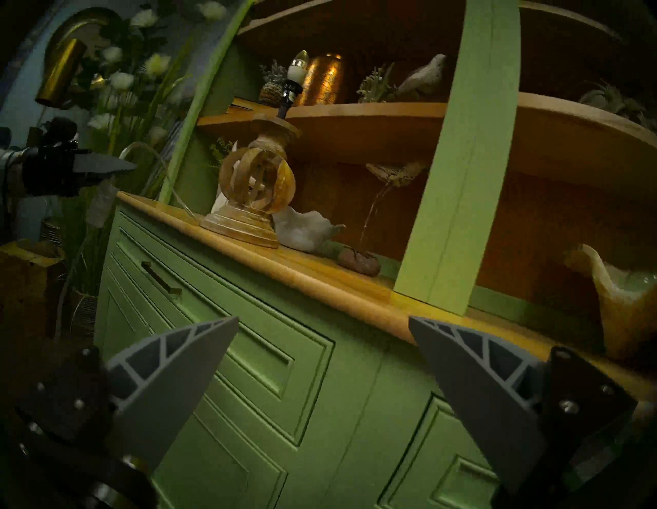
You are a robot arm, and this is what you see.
the surface at x=324, y=74 z-depth ... 0.671 m
Euclidean the surface at x=463, y=79–the surface at x=559, y=224 ... 0.391 m
the surface at x=295, y=297 depth ... 0.290 m
the surface at x=559, y=224 distance to camera ... 0.475 m
camera range to the surface at x=499, y=45 ... 0.316 m
